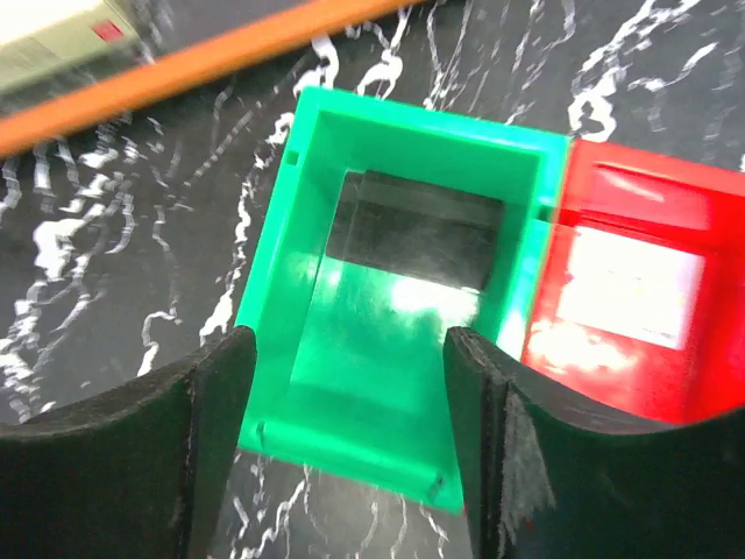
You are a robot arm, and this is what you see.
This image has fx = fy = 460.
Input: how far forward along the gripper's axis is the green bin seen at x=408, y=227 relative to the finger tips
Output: 4.6 in.
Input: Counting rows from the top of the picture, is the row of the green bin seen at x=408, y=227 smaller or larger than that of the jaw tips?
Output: Smaller.
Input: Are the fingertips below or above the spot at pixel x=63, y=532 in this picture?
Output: Above.
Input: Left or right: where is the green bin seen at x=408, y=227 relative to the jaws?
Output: Right.
